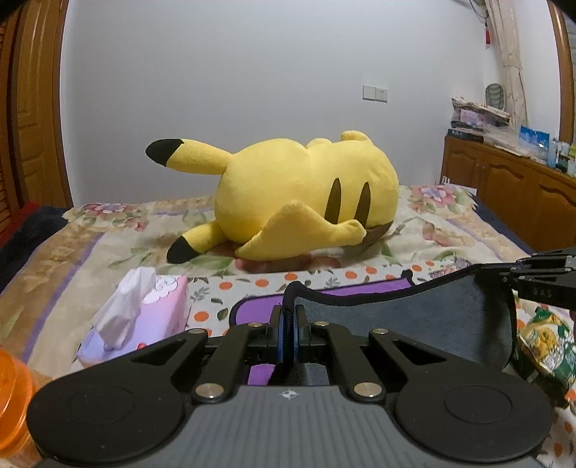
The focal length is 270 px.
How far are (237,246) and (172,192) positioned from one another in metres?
1.146

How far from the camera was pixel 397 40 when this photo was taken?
1200 mm

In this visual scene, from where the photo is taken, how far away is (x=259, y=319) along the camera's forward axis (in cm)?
33.6

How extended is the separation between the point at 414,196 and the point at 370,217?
0.461 metres

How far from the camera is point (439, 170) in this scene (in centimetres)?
166.7

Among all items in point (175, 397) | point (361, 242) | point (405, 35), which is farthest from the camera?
point (405, 35)

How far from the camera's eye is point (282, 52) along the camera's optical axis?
46.81 inches

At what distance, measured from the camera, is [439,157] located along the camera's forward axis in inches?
63.81

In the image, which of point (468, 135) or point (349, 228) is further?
point (468, 135)

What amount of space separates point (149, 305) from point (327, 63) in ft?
5.058

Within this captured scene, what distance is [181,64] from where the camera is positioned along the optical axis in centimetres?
112.0

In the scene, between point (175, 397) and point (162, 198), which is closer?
point (175, 397)

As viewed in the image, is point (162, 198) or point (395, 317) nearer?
point (395, 317)

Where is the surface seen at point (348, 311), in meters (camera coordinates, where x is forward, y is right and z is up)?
(0.195, 0.043, -0.046)

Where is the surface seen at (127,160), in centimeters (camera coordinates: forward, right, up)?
(131.2, -97.0, 53.0)

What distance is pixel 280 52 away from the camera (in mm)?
1189

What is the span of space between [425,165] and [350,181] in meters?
1.486

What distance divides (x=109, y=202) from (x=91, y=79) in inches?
32.17

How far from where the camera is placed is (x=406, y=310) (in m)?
0.210

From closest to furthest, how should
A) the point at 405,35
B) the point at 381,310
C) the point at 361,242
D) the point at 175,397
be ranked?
the point at 175,397 → the point at 381,310 → the point at 361,242 → the point at 405,35

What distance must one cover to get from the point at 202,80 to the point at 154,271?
1.344 meters

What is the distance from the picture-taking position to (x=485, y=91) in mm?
1372

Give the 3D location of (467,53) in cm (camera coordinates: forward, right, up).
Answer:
(123.3, 129.7, 143.9)
